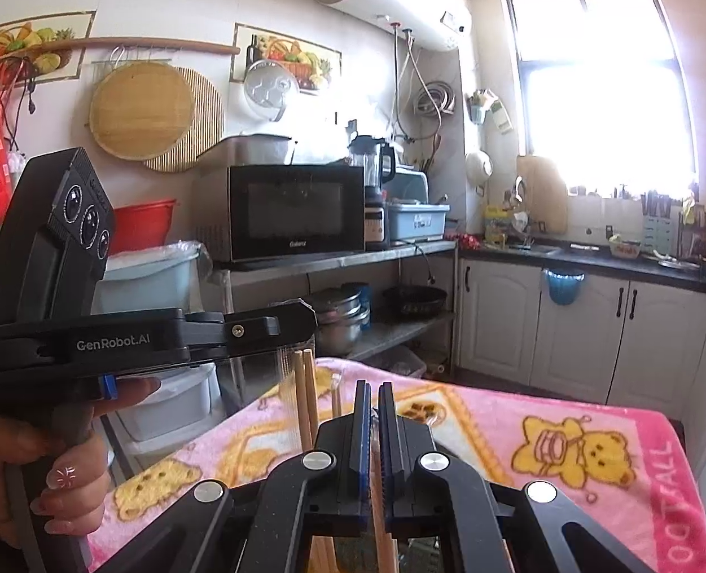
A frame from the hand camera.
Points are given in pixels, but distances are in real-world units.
line length point (612, 344) to point (250, 515): 1.58 m
depth to point (559, 317): 1.33 m
point (510, 249) distance to camera: 1.51 m
sensor-to-point (503, 294) distance: 1.52 m
viewer distance to point (612, 344): 1.16 m
point (180, 206) depth: 1.06 m
